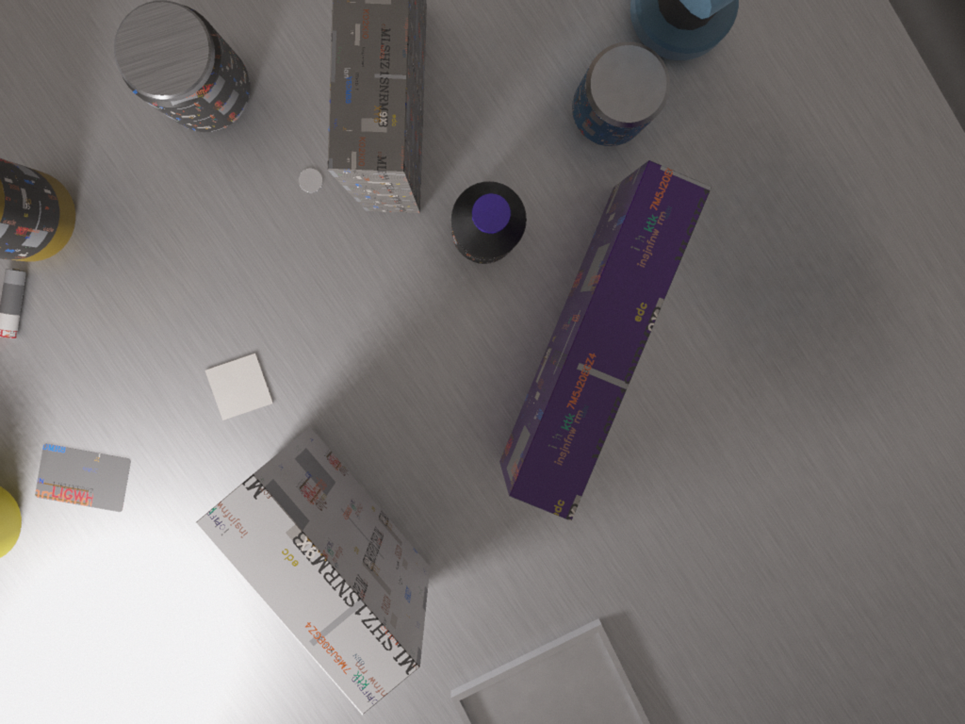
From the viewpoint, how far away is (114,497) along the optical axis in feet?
3.276

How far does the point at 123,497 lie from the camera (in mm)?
999

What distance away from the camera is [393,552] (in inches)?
36.07

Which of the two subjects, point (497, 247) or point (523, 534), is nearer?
point (497, 247)

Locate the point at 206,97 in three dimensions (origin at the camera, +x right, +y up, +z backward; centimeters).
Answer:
(-23.4, 22.5, -86.6)

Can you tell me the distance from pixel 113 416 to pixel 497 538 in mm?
394

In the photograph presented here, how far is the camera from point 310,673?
3.326 ft

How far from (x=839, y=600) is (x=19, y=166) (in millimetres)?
880

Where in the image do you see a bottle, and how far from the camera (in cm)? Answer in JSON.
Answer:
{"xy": [487, 222], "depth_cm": 80.2}

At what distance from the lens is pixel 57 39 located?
97.4cm

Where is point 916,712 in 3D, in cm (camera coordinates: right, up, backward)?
(43.9, -35.4, -103.2)

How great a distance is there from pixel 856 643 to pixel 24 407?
2.812ft

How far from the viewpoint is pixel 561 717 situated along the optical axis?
1.020 metres

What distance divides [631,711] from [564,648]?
0.327ft

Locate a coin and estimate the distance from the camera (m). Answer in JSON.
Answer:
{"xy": [310, 180], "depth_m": 0.985}

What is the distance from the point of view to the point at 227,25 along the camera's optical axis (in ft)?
3.207

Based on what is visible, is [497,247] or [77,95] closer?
[497,247]

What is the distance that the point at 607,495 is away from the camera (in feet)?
3.319

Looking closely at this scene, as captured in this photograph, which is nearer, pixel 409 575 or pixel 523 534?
pixel 409 575
